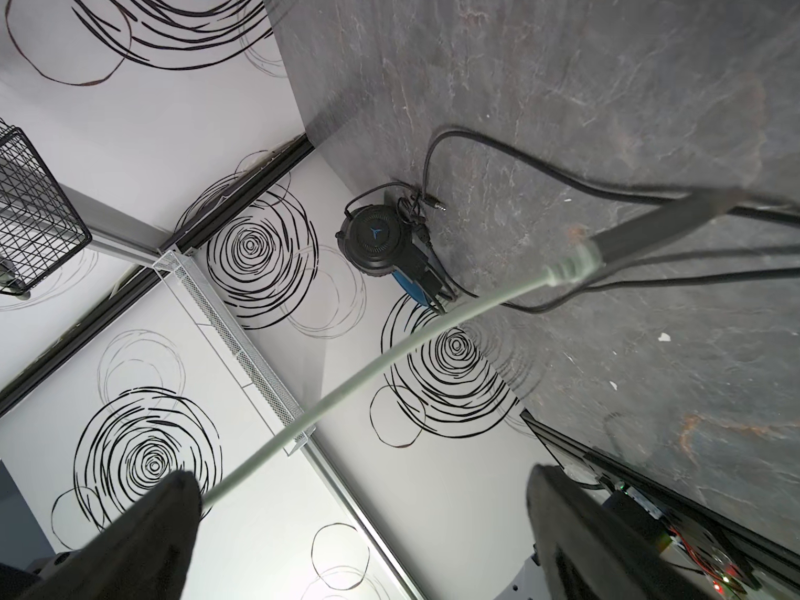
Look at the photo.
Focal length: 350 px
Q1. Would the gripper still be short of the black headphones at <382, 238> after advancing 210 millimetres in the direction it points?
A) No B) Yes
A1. B

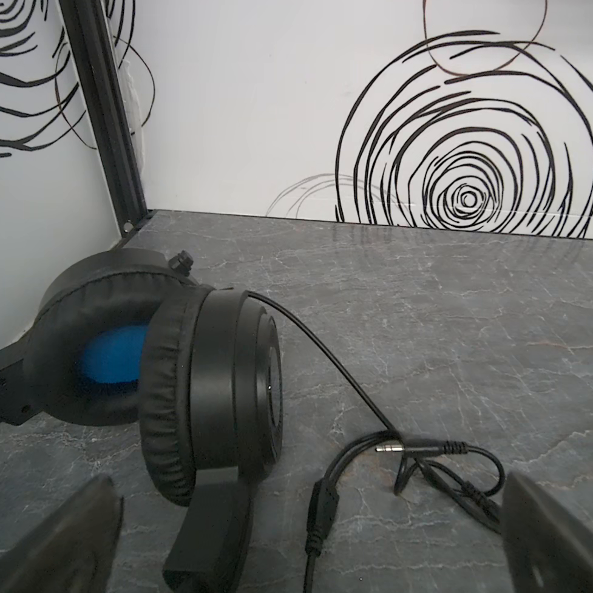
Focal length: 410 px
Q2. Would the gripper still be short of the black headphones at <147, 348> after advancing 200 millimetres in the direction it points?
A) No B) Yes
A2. A

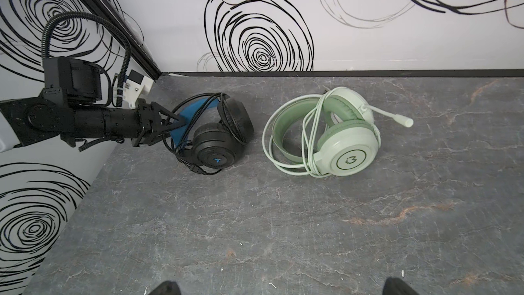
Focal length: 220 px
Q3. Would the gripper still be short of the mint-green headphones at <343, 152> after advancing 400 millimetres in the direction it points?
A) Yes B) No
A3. B

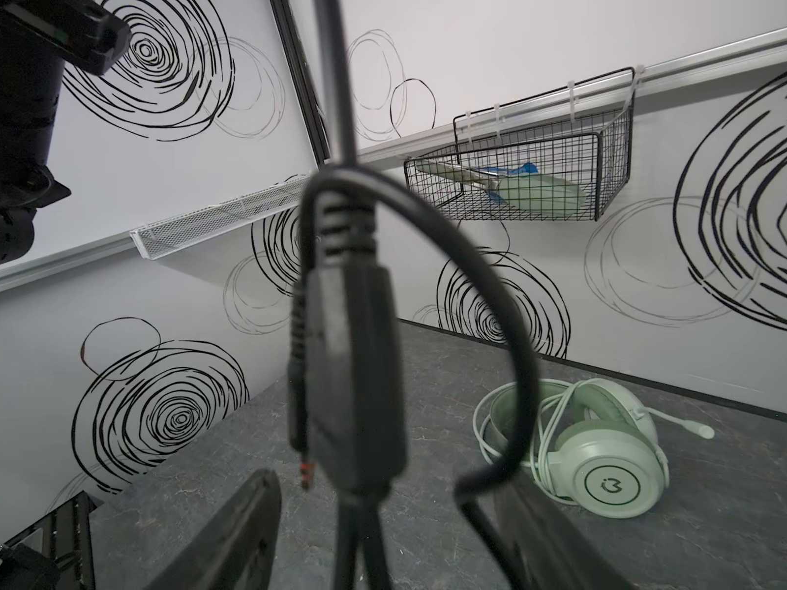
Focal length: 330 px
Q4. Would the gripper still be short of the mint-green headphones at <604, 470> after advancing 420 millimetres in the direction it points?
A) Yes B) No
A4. B

